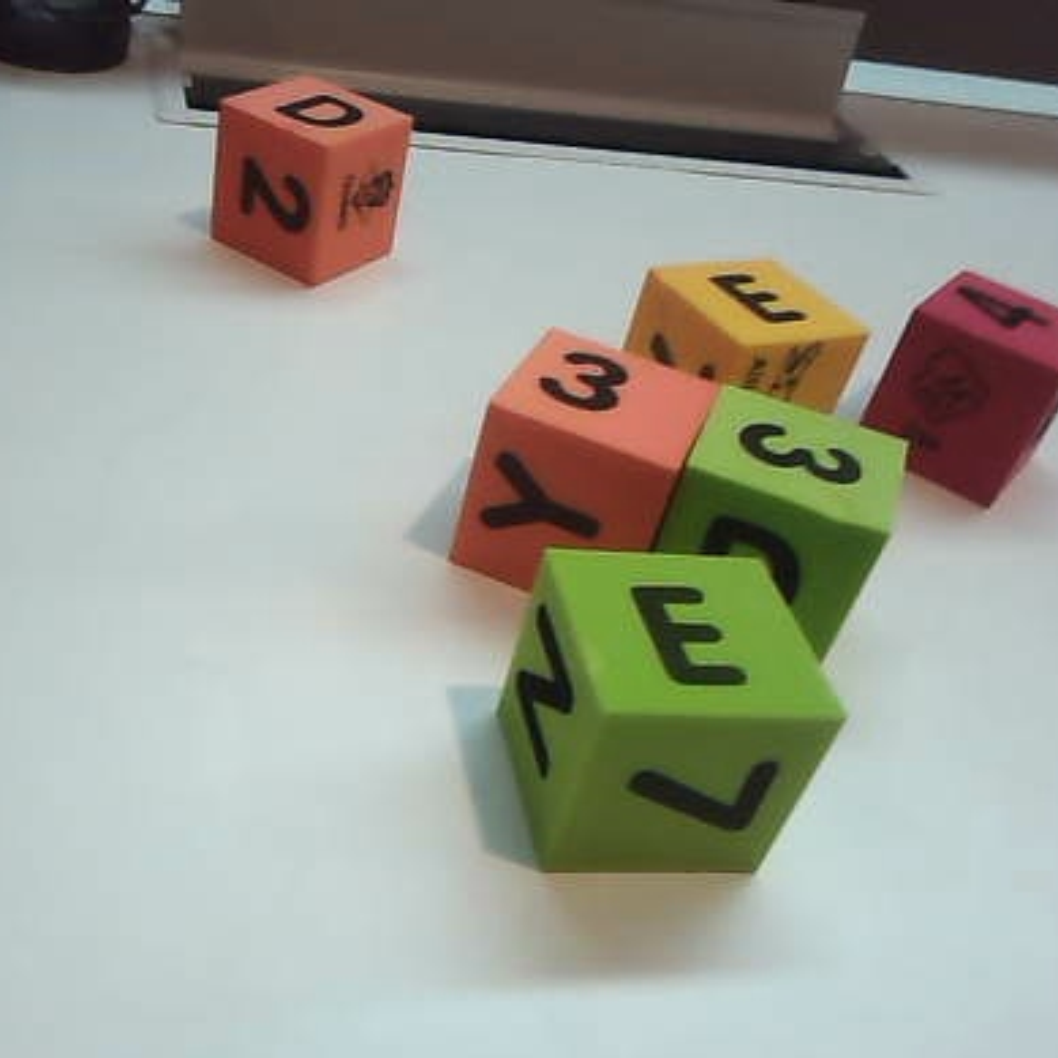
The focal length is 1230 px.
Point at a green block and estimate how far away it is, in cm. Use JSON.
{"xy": [670, 713], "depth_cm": 23.5}
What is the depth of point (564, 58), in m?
0.659
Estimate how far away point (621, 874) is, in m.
0.267
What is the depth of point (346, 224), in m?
0.451
